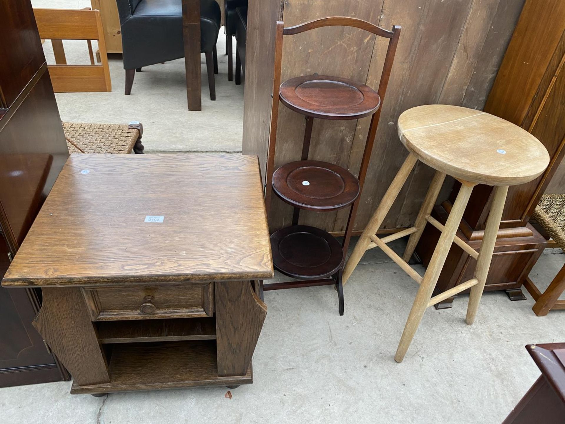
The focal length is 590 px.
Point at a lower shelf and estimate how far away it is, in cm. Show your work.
Location: (162, 367)
Opposite edges: (74, 382), (250, 364)
Apparent span = √((250 − 74)² + (382 − 364)²) = 177 px
Actual span ≈ 47.3 cm
Distance = focal length × actual span ÷ apparent span = 590 × 47.3 ÷ 177 = 157.7 cm
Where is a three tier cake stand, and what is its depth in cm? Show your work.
Location: (317, 175)
Opposite edges: (304, 285), (340, 16)
Apparent span = √((340 − 304)² + (285 − 16)²) = 271 px
Actual span ≈ 77.3 cm
Distance = focal length × actual span ÷ apparent span = 590 × 77.3 ÷ 271 = 168.3 cm
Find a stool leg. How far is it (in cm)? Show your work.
Location: (433, 271)
Opposite edges: (398, 360), (467, 186)
Apparent span = √((467 − 398)² + (360 − 186)²) = 187 px
Actual span ≈ 51.1 cm
Distance = focal length × actual span ÷ apparent span = 590 × 51.1 ÷ 187 = 161.2 cm
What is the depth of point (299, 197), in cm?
165.1
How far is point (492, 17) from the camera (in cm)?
165.1
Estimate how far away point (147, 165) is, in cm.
157.5
